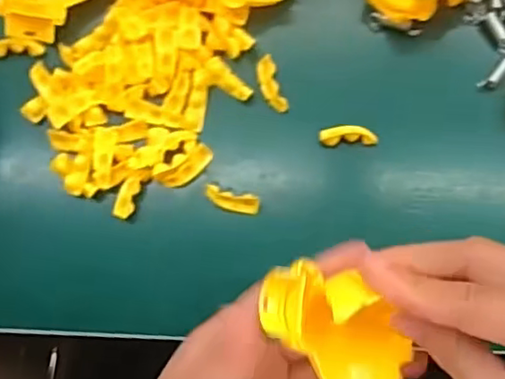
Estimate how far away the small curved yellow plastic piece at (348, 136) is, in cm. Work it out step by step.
Edges: (318, 138), (377, 136)
Actual size ≈ 3.2 cm
Apparent size = √((377 - 318)² + (138 - 136)²) = 59 px
Focal length ≈ 620 px
Depth = focal length · actual size / apparent size = 620 · 3.2 / 59 = 33.6 cm
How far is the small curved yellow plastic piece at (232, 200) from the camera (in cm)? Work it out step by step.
Edges: (205, 193), (260, 207)
Actual size ≈ 3.0 cm
Apparent size = √((260 - 205)² + (207 - 193)²) = 57 px
Depth = focal length · actual size / apparent size = 620 · 3.0 / 57 = 32.6 cm
